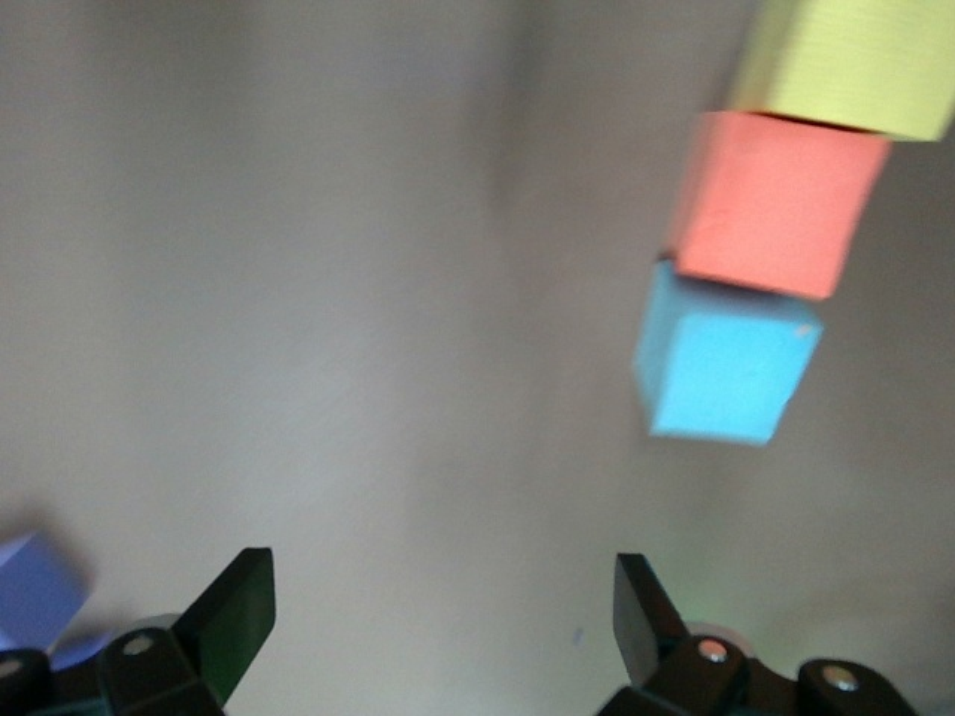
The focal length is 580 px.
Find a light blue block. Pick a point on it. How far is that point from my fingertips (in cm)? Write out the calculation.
Where the fingertips would meet: pixel (445, 582), depth ≈ 16.4 cm
Light blue block: pixel (724, 351), depth ≈ 25.4 cm
Forward = object depth - fingertip depth = 25.4 - 16.4 = 9.0 cm
Right of the fingertips ≈ 11.7 cm
Down from the fingertips ≈ -6.8 cm
Total distance = √(forward² + right² + down²) = √(9.0² + 11.7² + (-6.8)²) = 16.3 cm
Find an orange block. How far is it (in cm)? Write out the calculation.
Location: (778, 187)
Opposite edges: (762, 288), (793, 122)
Span in the image = √((793 - 762)² + (288 - 122)²) = 169 px
Physical span ≈ 6.3 cm
Distance = focal length × physical span / span in the image = 580 × 6.3 / 169 = 21.6 cm
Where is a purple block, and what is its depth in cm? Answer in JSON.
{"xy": [41, 592], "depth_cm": 36.7}
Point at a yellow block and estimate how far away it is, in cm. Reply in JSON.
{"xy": [851, 63], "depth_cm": 19.9}
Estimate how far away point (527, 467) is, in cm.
35.0
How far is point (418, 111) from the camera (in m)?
0.27
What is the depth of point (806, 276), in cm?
23.3
